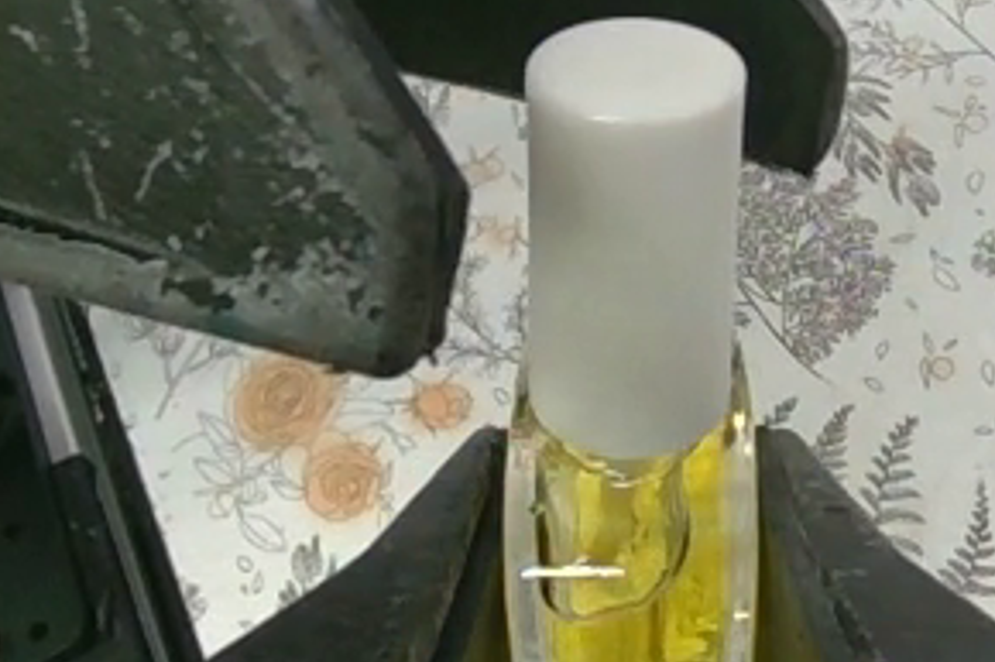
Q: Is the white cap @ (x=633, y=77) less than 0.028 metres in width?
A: Yes.
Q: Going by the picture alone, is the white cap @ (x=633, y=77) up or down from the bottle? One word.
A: Up.
